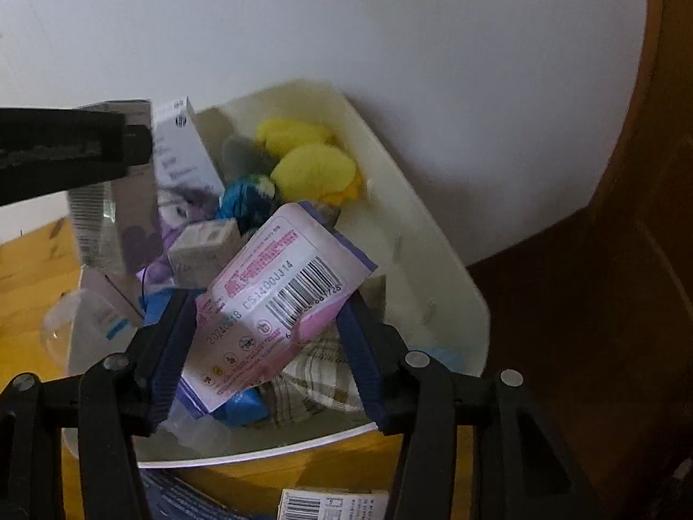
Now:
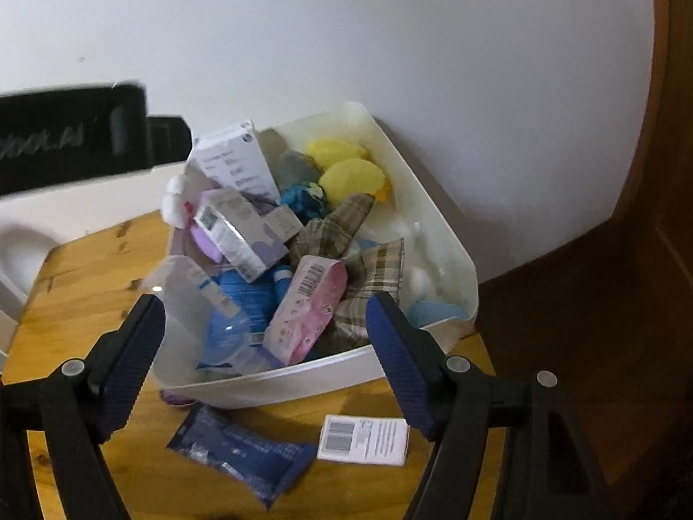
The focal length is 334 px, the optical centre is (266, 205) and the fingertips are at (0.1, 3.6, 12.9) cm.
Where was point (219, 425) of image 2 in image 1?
[159, 486]
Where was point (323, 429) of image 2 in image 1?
[281, 505]
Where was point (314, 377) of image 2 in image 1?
[267, 446]
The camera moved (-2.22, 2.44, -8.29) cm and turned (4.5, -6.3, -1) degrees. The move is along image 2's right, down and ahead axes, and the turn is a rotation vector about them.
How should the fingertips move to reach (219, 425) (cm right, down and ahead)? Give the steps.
In image 1: (159, 486)
Lens distortion: too large to triangulate
Estimated depth ~ 23.9 cm
Right of the camera ~ -4.0 cm
Down from the camera ~ 18.8 cm
From the fingertips = (right, down, depth) - fingertips = (-4.0, 18.8, 23.9) - (0.1, 3.6, 12.9) = (-4.1, 15.2, 11.0) cm
Is that point where the fingertips would close? no
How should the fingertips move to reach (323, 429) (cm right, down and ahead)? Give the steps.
In image 1: (281, 505)
Lens distortion: too large to triangulate
Estimated depth ~ 20.6 cm
Right of the camera ~ 4.3 cm
Down from the camera ~ 16.8 cm
From the fingertips = (right, down, depth) - fingertips = (4.3, 16.8, 20.6) - (0.1, 3.6, 12.9) = (4.2, 13.2, 7.7) cm
Is that point where the fingertips would close? no
